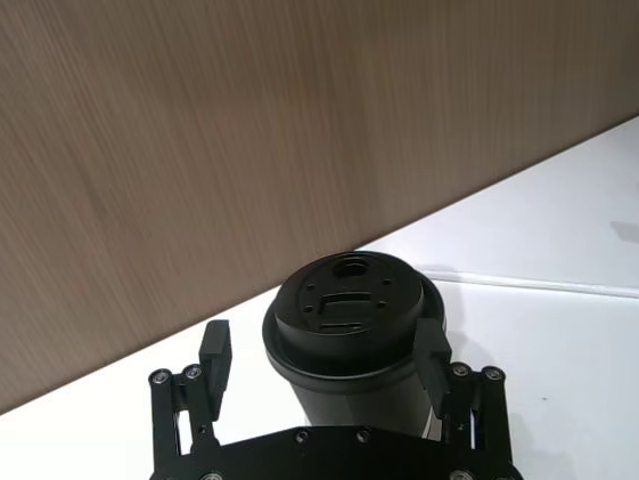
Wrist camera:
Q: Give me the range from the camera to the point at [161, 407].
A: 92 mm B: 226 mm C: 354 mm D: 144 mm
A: D: 144 mm
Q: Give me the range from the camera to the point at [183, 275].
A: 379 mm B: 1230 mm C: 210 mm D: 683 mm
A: A: 379 mm
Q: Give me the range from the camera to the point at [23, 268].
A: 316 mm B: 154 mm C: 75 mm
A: A: 316 mm
